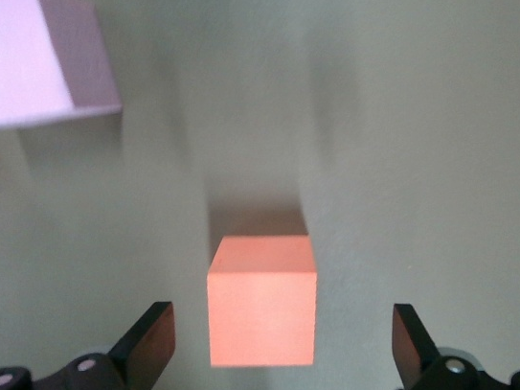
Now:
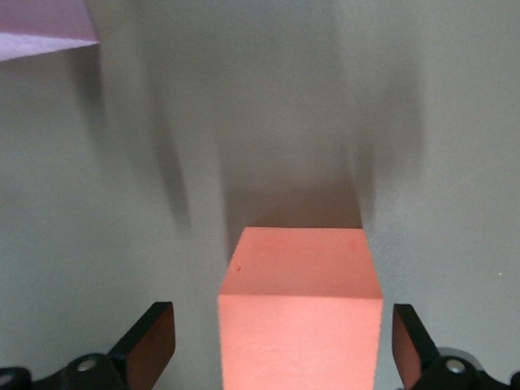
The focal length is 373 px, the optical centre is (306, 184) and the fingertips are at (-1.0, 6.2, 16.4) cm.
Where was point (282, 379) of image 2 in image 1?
[251, 337]
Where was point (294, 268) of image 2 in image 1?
[258, 259]
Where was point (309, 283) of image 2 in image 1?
[269, 267]
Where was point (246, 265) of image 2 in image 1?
[225, 259]
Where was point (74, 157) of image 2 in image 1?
[97, 191]
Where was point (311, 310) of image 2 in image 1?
[270, 283]
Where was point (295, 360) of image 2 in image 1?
[259, 321]
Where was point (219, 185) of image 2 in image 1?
[205, 207]
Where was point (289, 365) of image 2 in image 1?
[255, 325]
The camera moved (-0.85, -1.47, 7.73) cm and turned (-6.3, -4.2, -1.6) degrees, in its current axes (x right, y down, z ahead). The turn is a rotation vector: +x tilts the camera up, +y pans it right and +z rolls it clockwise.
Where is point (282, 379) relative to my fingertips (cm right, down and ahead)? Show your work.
In image 1: (251, 337)
Lens distortion: small
Corrected for the turn = (251, 337) rotated by (6.3, 4.2, 1.6) degrees = (277, 289)
Disparity in y = 289 - 379 = -90 px
Pixels from centre = 289 - 184 = 105 px
Depth = (focal length * move down - pixels from centre * move ahead) / disparity = (373 * (-1.47) - 105 * 7.73) / (-90) = (-548.31 - 811.65) / (-90) = -1359.96 / (-90) = 15.1 cm
Right of the camera = (x - centre x) * depth / focal length = (282 - 306) * 15.1 / 373 = -1.0 cm
Down from the camera = (y - centre y) * depth / focal length = (379 - 184) * 15.1 / 373 = 7.9 cm
From the fingertips = (right, down, depth) - fingertips = (-1.0, 7.9, 15.1) - (-1.0, 6.2, 16.4) = (0.0, 1.7, -1.3) cm
Between the fingers? maybe
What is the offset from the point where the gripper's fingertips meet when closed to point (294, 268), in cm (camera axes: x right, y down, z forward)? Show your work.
In image 1: (258, 259)
Lens distortion: small
Corrected for the turn = (258, 259) rotated by (6.3, 4.2, 1.6) degrees = (285, 216)
Disparity in y = 216 - 268 = -52 px
Pixels from centre = 216 - 184 = 32 px
Depth = (focal length * move down - pixels from centre * move ahead) / disparity = (373 * (-1.47) - 32 * 7.73) / (-52) = (-548.31 - 247.36) / (-52) = -795.67 / (-52) = 15.3 cm
Right of the camera = (x - centre x) * depth / focal length = (294 - 306) * 15.3 / 373 = -0.5 cm
Down from the camera = (y - centre y) * depth / focal length = (268 - 184) * 15.3 / 373 = 3.4 cm
From the fingertips = (right, down, depth) - fingertips = (-0.5, 3.4, 15.3) - (-1.0, 6.2, 16.4) = (0.5, -2.8, -1.1) cm
Between the fingers? no
